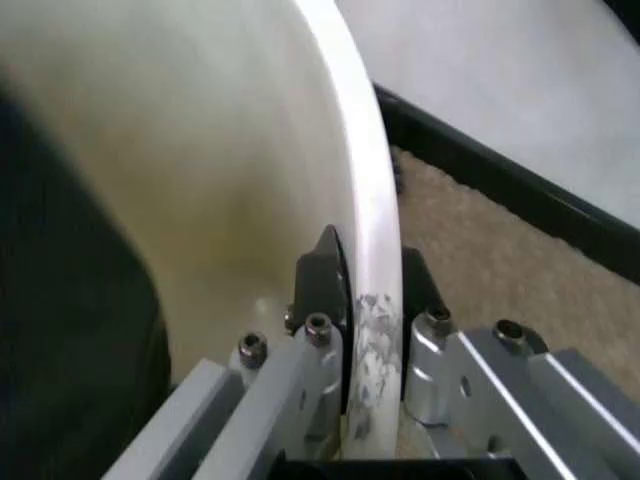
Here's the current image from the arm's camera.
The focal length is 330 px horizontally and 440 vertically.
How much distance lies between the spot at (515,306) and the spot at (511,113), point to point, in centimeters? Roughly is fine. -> 15
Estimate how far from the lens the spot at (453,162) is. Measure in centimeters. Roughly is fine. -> 36
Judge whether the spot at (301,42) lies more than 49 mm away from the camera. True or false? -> true
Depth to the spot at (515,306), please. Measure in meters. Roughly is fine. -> 0.34
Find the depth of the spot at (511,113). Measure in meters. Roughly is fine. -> 0.29
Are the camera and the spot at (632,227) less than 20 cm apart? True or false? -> false
